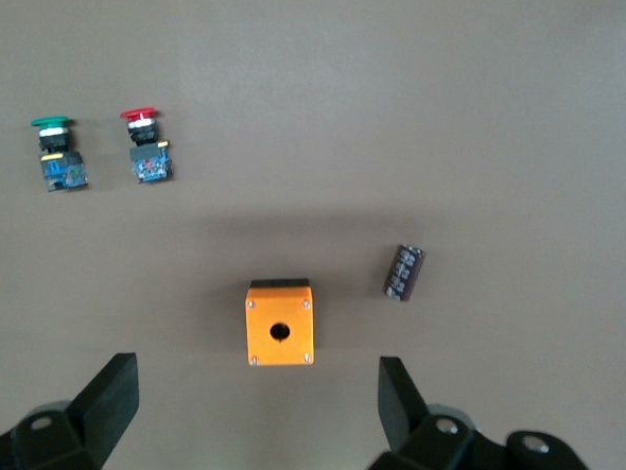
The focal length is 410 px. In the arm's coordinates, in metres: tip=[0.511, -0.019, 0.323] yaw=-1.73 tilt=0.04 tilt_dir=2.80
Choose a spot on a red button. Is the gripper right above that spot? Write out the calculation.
Red button: pixel (145, 146)
Where the gripper would land: (279, 224)
Offset right in the image ≈ -0.141 m
Offset up in the image ≈ 0.092 m
Image right, in the arm's axes = (cos(yaw), sin(yaw)) = (cos(-1.73), sin(-1.73)) = (-0.159, -0.987)
Image up, in the arm's axes = (-sin(yaw), cos(yaw)) = (0.987, -0.159)
Move = offset right × image right + offset up × image up = -0.141 × (-0.159, -0.987) + 0.092 × (0.987, -0.159) = (0.113, 0.125) m
Target = tip + move = (0.511, -0.019) + (0.113, 0.125) = (0.624, 0.106) m
Distance to move = √(0.113² + 0.125²) = 0.169 m
Lined up (within 0.02 m)? 0.169 ≥ 0.02, so no
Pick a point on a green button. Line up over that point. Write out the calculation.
Green button: pixel (56, 152)
Where the gripper would land: (279, 224)
Offset right in the image ≈ -0.237 m
Offset up in the image ≈ 0.088 m
Image right, in the arm's axes = (cos(yaw), sin(yaw)) = (cos(-1.73), sin(-1.73)) = (-0.159, -0.987)
Image up, in the arm's axes = (-sin(yaw), cos(yaw)) = (0.987, -0.159)
Move = offset right × image right + offset up × image up = -0.237 × (-0.159, -0.987) + 0.088 × (0.987, -0.159) = (0.125, 0.220) m
Target = tip + move = (0.511, -0.019) + (0.125, 0.220) = (0.636, 0.201) m
Distance to move = √(0.125² + 0.220²) = 0.253 m
Already lined up (within 0.02 m)? 0.253 ≥ 0.02, so no
